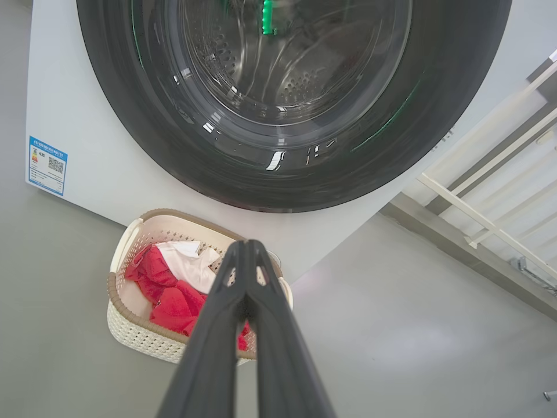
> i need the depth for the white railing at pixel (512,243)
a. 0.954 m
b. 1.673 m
b.
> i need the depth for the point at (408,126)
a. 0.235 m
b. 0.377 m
b.
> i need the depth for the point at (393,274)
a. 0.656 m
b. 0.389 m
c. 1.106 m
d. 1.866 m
c.
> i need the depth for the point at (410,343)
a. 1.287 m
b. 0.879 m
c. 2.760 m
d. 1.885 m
b.
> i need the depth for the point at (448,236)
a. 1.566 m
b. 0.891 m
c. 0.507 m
a.
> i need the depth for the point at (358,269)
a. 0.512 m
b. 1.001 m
b.
